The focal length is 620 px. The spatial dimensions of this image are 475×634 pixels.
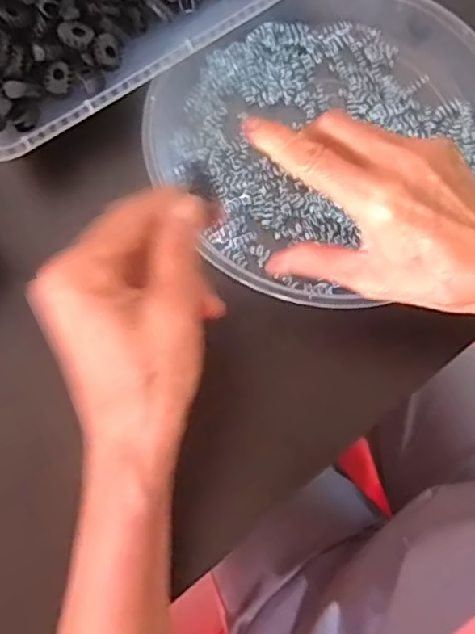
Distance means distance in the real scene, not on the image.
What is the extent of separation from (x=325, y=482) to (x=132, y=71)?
0.390 meters

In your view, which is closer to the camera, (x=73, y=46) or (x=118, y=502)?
(x=118, y=502)

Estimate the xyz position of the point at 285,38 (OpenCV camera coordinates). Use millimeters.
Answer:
(35, -202, 426)

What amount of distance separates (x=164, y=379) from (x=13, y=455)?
21.0 centimetres

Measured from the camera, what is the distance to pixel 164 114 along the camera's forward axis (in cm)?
41.9

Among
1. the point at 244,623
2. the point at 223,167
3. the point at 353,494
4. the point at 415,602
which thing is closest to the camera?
the point at 415,602

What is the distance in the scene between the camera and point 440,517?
0.418 m

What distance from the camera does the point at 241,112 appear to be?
41.9cm

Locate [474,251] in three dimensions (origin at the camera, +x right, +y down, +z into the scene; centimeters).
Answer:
(11.1, -3.1, 28.1)

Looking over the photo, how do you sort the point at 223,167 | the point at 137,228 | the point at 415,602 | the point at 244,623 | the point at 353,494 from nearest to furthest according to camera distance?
1. the point at 137,228
2. the point at 415,602
3. the point at 223,167
4. the point at 244,623
5. the point at 353,494

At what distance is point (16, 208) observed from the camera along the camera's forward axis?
1.478 ft

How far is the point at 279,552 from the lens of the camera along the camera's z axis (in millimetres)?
517

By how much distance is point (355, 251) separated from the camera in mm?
303

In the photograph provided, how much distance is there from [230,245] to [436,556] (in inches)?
8.66

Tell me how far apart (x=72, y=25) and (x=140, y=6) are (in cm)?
5.0

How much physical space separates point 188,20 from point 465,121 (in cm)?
20.2

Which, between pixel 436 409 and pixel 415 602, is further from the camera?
pixel 436 409

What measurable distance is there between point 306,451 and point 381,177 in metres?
0.268

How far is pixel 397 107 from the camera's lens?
16.03 inches

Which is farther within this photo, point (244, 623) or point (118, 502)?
point (244, 623)

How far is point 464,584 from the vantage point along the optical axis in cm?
35.0

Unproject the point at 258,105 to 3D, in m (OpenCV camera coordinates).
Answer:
(0.014, -0.148, 0.418)

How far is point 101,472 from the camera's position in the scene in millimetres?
267
